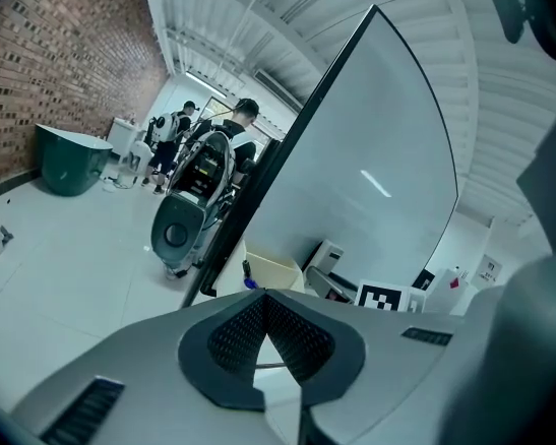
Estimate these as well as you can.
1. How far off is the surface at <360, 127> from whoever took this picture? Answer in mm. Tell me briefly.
From the lens, the surface at <360, 127> is about 274 millimeters away.
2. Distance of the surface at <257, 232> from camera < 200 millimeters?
Nope
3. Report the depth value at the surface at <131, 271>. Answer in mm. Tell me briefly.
The depth of the surface at <131, 271> is 896 millimeters.
